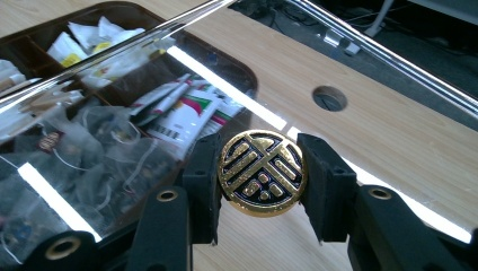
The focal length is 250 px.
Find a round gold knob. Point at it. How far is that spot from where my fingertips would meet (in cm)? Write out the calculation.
Where the fingertips would meet: at (258, 149), depth ~ 11.2 cm
Round gold knob: at (260, 169), depth ~ 8.4 cm
Forward = object depth - fingertip depth = 8.4 - 11.2 = -2.8 cm
Right of the fingertips ~ -0.1 cm
Down from the fingertips ~ 0.5 cm
Total distance = sqrt(forward**2 + right**2 + down**2) = sqrt((-2.8)**2 + (-0.1)**2 + 0.5**2) = 2.8 cm
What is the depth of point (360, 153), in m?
0.29
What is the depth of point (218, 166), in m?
0.09
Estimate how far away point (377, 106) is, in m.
0.34
